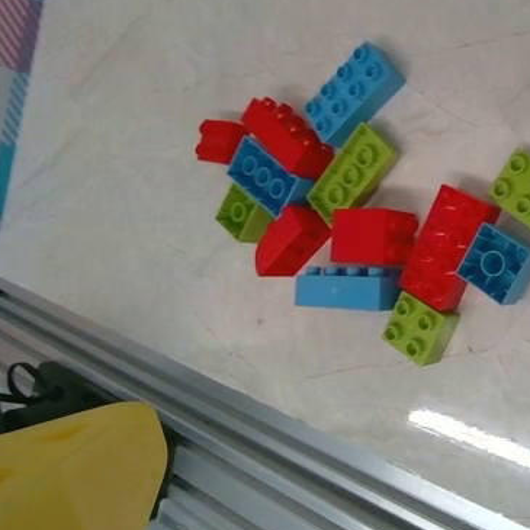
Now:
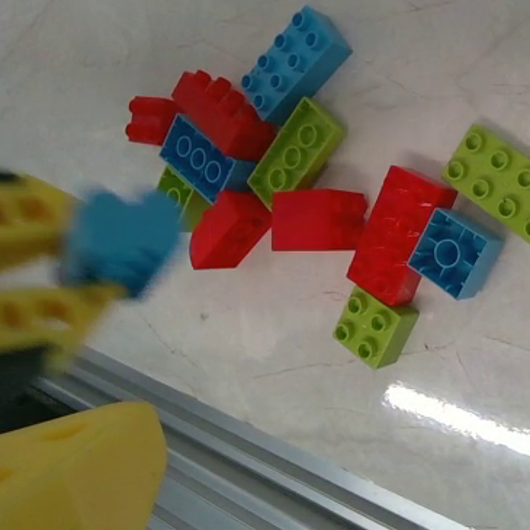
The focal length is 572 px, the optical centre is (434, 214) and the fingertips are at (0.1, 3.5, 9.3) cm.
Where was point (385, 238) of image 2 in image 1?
[435, 250]
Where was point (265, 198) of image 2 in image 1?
[323, 212]
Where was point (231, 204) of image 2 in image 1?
[295, 217]
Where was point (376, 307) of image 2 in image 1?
[423, 309]
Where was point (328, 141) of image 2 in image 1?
[383, 162]
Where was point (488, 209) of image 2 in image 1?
out of view
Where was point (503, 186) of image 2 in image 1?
out of view
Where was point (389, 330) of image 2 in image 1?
[435, 330]
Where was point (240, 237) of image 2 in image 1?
[299, 248]
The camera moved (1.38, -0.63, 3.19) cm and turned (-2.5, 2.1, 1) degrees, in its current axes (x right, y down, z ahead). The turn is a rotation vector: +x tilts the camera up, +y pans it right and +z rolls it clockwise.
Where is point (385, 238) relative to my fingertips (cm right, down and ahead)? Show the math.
Match in image 1: (435, 250)
Lens distortion: small
Without the rotation = (435, 250) rotated by (2.5, -2.1, -1) degrees = (414, 225)
Parallax in x = 414 - 385 = 29 px
Pixels from centre = 414 - 434 = -20 px
Depth = (focal length * move right - pixels from centre * move ahead) / parallax = (572 * 1.38 - (-20) * 3.19) / 29 = (789.36 - (-63.8)) / 29 = 853.16 / 29 = 29.4 cm
Right of the camera = (x - centre x) * depth / focal length = (385 - 434) * 29.4 / 572 = -2.5 cm
Down from the camera = (y - centre y) * depth / focal length = (238 - 214) * 29.4 / 572 = 1.2 cm
Offset = (right, down, depth) - fingertips = (-2.5, 1.2, 29.4) - (0.1, 3.5, 9.3) = (-2.6, -2.3, 20.1) cm
Would closing now pinch that exact spot? no
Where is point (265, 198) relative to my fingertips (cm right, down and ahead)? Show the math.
Match in image 1: (323, 212)
Lens distortion: small
Without the rotation = (323, 212) rotated by (2.5, -2.1, -1) degrees = (301, 189)
Parallax in x = 301 - 265 = 36 px
Pixels from centre = 301 - 434 = -133 px
Depth = (focal length * move right - pixels from centre * move ahead) / parallax = (572 * 1.38 - (-133) * 3.19) / 36 = (789.36 - (-424.27)) / 36 = 1213.63 / 36 = 33.7 cm
Right of the camera = (x - centre x) * depth / focal length = (265 - 434) * 33.7 / 572 = -10.0 cm
Down from the camera = (y - centre y) * depth / focal length = (198 - 214) * 33.7 / 572 = -0.9 cm
Offset = (right, down, depth) - fingertips = (-10.0, -0.9, 33.7) - (0.1, 3.5, 9.3) = (-10.1, -4.4, 24.4) cm
Would closing now pinch that exact spot? no
